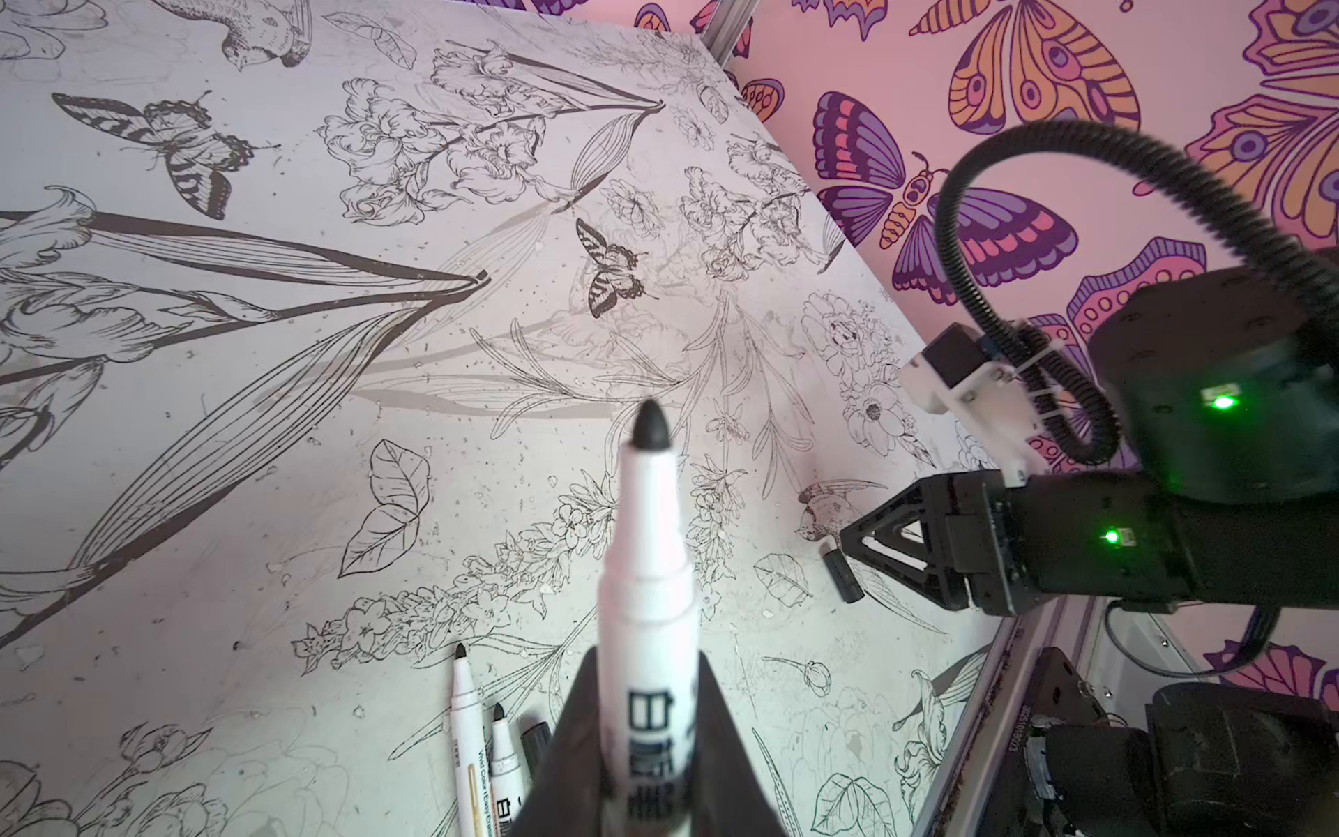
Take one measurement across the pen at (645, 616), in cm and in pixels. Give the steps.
Physical size ≈ 1.3 cm
Edges: (598, 616), (699, 616)
Apparent size = 699 − 598 = 101 px
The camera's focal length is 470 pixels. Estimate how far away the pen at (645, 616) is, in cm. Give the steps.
Distance from the camera = focal length × physical size ÷ apparent size = 470 × 1.3 ÷ 101 = 6.0 cm
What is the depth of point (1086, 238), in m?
0.465
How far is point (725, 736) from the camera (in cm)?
6.4
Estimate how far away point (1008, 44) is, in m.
0.460
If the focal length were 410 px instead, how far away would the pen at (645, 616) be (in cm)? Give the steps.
Distance from the camera = focal length × physical size ÷ apparent size = 410 × 1.3 ÷ 101 = 5.3 cm
